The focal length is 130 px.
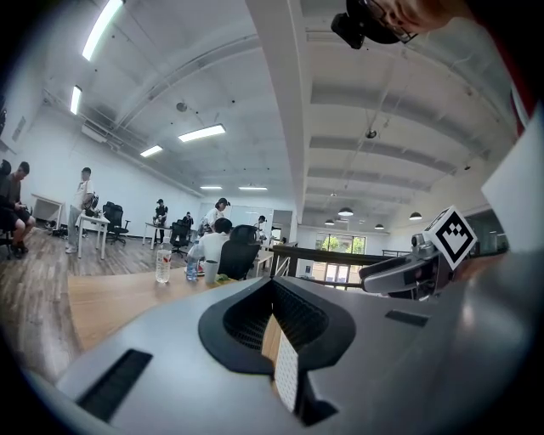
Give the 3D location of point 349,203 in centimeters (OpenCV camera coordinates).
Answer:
(409.6, -59.7, 602.3)

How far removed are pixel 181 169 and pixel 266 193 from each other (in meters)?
4.107

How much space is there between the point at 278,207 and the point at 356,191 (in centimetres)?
375.4

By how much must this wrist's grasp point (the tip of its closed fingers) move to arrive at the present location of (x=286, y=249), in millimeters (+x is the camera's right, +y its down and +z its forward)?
(122, 220, 884)

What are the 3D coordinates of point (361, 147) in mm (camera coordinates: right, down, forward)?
(2527, -1879, 2885)

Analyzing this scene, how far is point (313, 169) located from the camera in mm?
4568

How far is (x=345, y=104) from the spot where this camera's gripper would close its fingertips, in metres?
2.925

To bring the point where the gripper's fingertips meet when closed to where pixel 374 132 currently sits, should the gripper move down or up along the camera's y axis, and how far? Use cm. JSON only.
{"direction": "up", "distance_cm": 138.3}

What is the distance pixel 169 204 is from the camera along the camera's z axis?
191.14 inches

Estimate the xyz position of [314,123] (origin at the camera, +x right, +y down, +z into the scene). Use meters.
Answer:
(1.051, -2.168, 2.580)

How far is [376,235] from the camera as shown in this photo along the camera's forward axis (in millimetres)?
5560

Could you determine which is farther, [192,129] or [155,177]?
[155,177]

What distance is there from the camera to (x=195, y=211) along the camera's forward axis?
247.66 inches

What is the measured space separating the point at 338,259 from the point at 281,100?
55.27 inches

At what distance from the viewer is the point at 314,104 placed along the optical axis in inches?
81.36

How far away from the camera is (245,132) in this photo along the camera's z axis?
307.5cm

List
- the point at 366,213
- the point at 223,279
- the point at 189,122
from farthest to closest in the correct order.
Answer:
the point at 366,213, the point at 189,122, the point at 223,279

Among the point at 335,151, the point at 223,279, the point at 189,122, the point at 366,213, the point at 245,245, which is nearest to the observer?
the point at 223,279

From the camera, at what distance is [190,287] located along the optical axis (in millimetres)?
536

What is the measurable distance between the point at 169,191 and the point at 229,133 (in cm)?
389.6

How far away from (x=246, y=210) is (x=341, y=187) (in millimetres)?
4421

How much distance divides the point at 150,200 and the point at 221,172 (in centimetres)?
324.0

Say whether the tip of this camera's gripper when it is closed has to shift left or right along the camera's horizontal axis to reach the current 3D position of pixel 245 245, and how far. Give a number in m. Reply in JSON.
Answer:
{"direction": "left", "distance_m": 0.234}

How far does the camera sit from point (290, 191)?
5.776 metres

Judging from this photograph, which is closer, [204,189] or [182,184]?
[182,184]

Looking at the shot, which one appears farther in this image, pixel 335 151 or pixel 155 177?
pixel 155 177

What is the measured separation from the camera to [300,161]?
1.689 m
